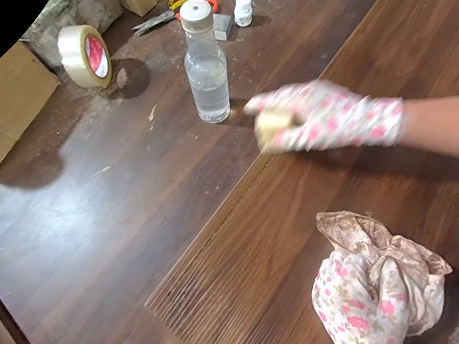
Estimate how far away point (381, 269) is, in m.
0.264
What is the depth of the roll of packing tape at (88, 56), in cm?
47.9
